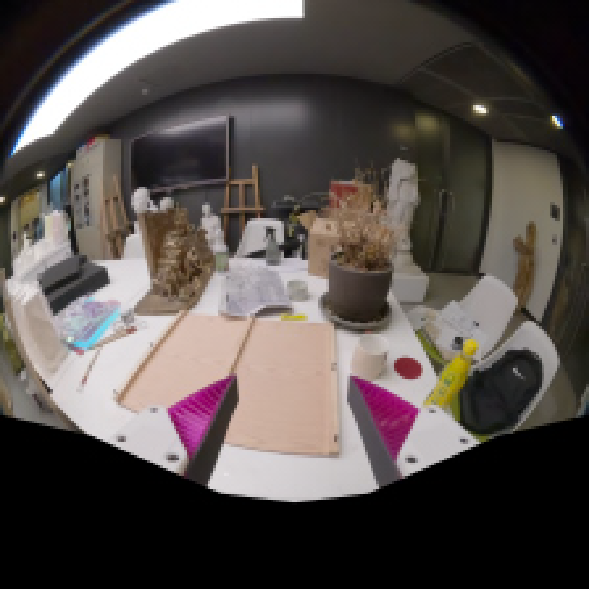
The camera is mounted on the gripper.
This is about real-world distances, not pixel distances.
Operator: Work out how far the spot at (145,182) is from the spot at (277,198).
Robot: approx. 182.2 cm
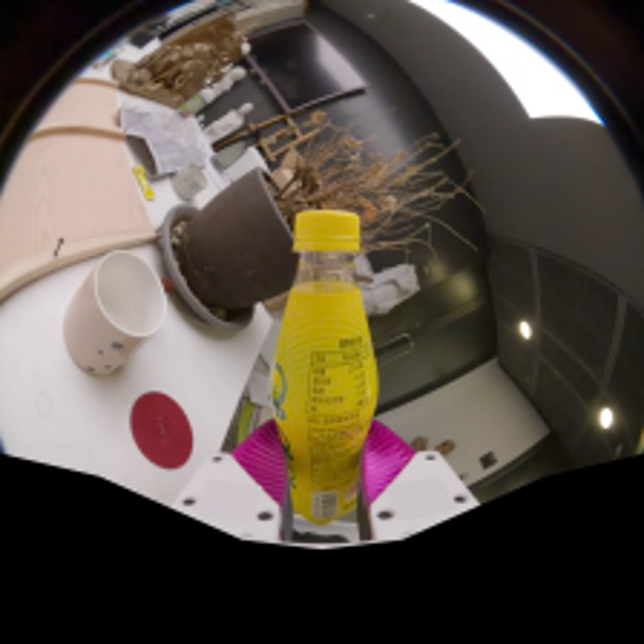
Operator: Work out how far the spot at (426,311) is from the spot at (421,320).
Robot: approx. 13.8 cm
